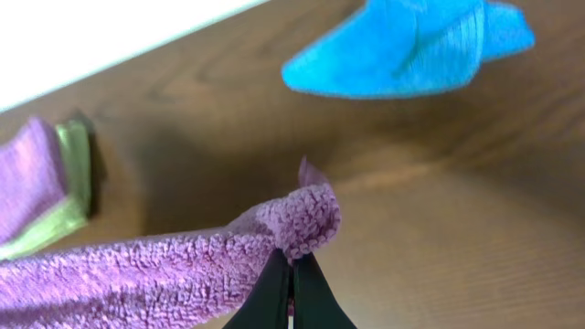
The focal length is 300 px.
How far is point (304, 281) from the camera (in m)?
0.069
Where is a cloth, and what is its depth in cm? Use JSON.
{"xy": [409, 49], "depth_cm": 33.7}
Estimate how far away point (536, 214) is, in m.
0.286
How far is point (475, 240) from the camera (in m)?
0.293
